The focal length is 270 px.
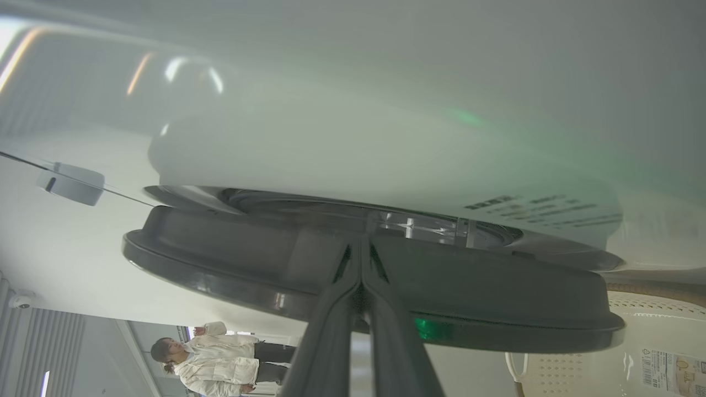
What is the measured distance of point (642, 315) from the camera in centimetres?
38.8

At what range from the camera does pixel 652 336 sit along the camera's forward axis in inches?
14.68

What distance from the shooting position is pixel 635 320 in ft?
1.304

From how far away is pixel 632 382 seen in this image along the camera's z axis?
38.6cm

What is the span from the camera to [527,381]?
434 mm

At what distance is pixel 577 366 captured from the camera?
0.452 m

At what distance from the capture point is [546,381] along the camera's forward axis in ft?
1.430
